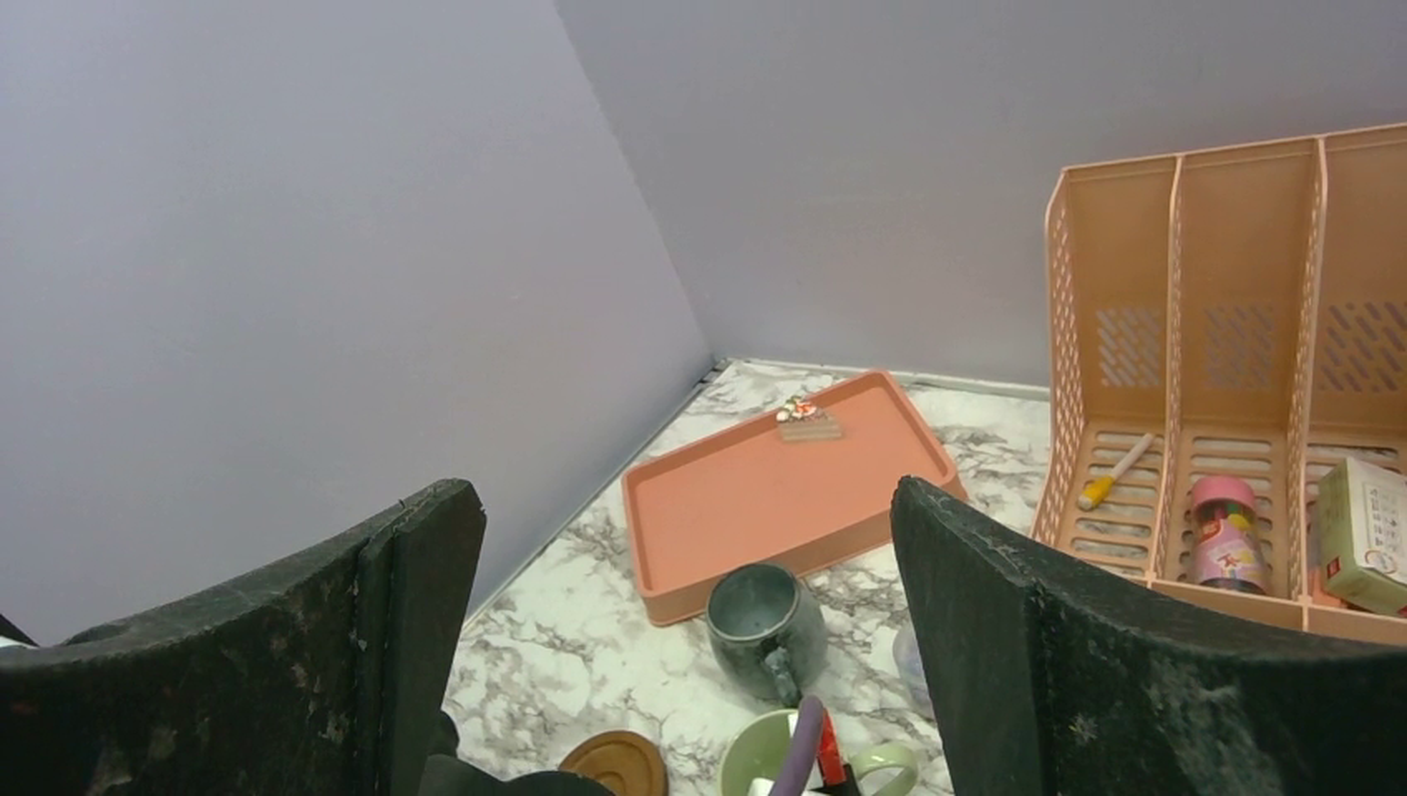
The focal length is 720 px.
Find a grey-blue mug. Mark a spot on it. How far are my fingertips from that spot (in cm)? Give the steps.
Where the fingertips would meet: pixel (681, 494), depth ≈ 14.9 cm
Grey-blue mug: pixel (764, 609), depth ≈ 59.2 cm
Forward = object depth − fingertip depth = 59.2 − 14.9 = 44.3 cm
Right of the fingertips ≈ 5.2 cm
Down from the fingertips ≈ 15.1 cm
Straight-line distance = √(forward² + right² + down²) = √(44.3² + 5.2² + 15.1²) = 47.1 cm
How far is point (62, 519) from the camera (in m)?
0.583
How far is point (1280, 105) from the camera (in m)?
0.517
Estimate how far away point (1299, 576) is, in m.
0.460
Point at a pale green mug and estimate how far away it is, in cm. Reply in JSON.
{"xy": [754, 755], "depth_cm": 49.5}
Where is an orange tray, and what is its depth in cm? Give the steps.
Pixel: (745, 498)
Edges: (633, 556), (931, 435)
Apparent size = √((931 − 633)² + (556 − 435)²) = 322 px
Real size ≈ 34.2 cm
Depth = focal length × real size ÷ apparent size = 720 × 34.2 ÷ 322 = 76.5 cm
